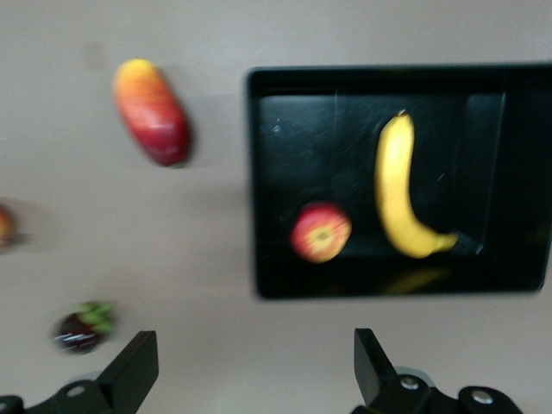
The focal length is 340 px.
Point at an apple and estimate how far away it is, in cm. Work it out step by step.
Position in the image: (321, 232)
Opposite edges: (296, 219), (344, 244)
Apparent size = √((344 - 296)² + (244 - 219)²) = 54 px
Actual size ≈ 6.4 cm
Depth = focal length × actual size / apparent size = 340 × 6.4 / 54 = 40.3 cm
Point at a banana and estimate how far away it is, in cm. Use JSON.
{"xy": [417, 241], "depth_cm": 41.8}
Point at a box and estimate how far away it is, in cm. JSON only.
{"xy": [481, 168], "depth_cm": 42.6}
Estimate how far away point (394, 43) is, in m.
0.391
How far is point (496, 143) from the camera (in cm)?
41.7
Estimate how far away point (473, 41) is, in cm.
39.0
